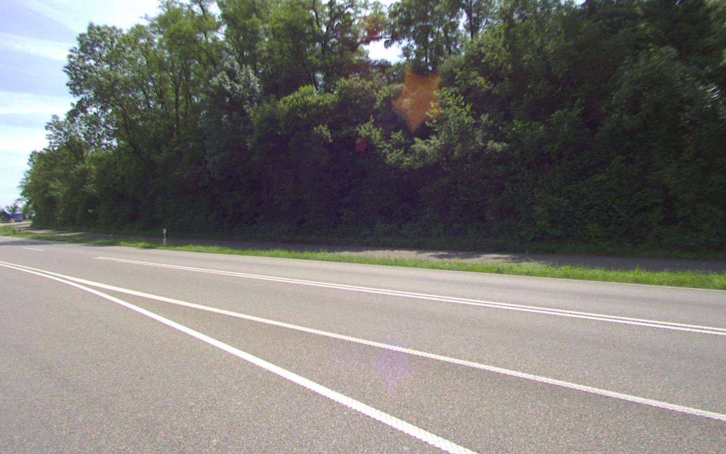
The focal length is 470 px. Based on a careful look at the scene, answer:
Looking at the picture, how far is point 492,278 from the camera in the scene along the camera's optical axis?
11.1m

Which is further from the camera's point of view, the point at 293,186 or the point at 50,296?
the point at 293,186

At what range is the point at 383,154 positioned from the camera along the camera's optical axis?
25052mm

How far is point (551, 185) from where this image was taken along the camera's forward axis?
19264 mm

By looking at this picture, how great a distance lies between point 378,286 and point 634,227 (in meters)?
12.2

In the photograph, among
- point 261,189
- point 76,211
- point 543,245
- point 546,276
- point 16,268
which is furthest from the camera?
point 76,211

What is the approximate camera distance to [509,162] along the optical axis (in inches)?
807

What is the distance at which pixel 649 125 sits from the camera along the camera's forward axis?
670 inches

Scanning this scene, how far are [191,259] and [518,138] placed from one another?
14.5 m

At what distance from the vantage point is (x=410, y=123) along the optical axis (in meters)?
26.7

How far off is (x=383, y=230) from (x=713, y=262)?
1362cm

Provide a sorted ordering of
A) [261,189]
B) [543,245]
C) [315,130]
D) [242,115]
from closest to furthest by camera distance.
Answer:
[543,245], [315,130], [242,115], [261,189]

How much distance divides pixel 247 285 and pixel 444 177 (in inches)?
627

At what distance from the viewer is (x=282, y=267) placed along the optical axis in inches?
560

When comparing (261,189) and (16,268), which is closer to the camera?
(16,268)

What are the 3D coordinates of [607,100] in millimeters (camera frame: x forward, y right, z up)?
(18577, 9644, 4843)

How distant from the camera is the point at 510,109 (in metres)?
23.4

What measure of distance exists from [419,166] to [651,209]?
32.4 ft

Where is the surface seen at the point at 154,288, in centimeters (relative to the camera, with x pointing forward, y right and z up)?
(1007, -452, -129)

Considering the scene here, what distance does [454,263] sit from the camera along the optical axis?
52.3ft

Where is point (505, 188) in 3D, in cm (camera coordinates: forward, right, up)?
(2083, 631, 165)

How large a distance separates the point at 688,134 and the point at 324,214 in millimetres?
17632

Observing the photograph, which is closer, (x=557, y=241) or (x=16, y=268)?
(x=16, y=268)
